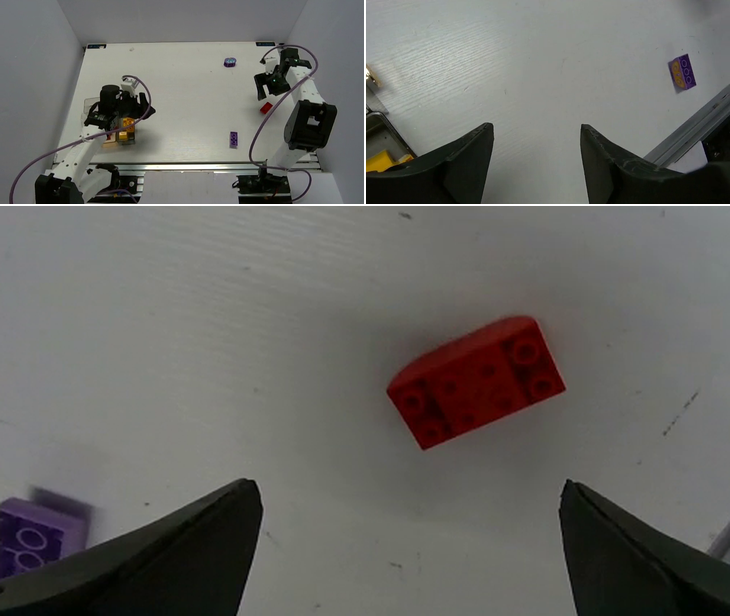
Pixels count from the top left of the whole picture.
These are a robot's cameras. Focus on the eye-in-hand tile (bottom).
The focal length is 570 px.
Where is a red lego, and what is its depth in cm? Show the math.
Pixel: (478, 382)
Edge pixels: (398, 412), (548, 348)
Size in pixels = sqrt((548 - 398)**2 + (412 - 348)**2) = 163 px
Physical size ~ 6.3 cm
Distance from the camera = focal length * physical size / size in pixels = 570 * 6.3 / 163 = 22.0 cm
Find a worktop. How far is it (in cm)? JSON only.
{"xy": [260, 248], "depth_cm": 21.6}
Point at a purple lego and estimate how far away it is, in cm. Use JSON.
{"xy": [28, 535], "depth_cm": 26.6}
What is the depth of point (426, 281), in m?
0.221
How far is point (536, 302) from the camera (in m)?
0.224
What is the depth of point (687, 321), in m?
0.227
